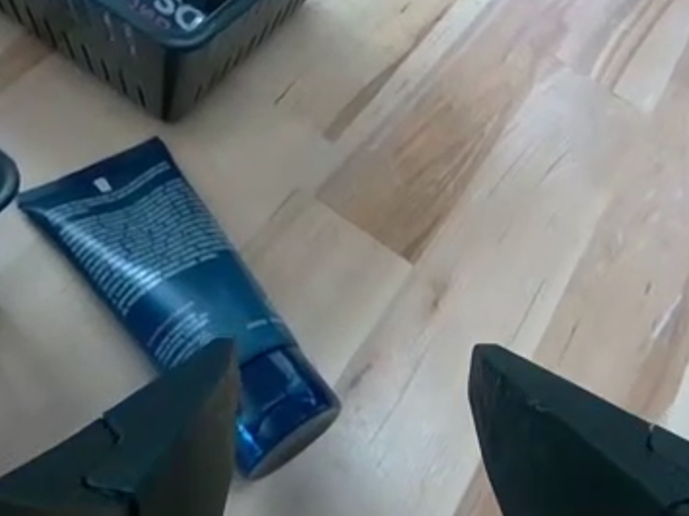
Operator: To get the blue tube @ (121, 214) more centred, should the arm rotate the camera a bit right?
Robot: no
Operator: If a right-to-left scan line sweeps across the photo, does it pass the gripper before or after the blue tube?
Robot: before
